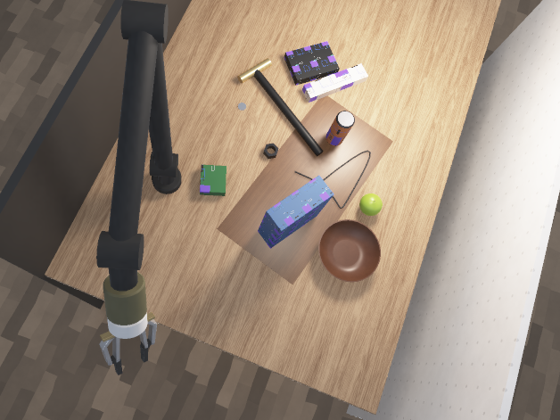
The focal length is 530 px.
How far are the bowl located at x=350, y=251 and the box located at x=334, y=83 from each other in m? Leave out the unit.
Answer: 0.51
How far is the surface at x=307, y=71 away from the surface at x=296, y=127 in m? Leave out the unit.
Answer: 0.19
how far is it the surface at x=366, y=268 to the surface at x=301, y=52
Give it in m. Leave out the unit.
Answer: 0.68
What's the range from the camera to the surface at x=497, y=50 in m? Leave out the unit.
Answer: 2.20
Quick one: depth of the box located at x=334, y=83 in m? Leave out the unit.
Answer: 1.61
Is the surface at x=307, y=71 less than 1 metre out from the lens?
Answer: no
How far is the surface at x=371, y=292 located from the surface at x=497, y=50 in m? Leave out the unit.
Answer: 1.30
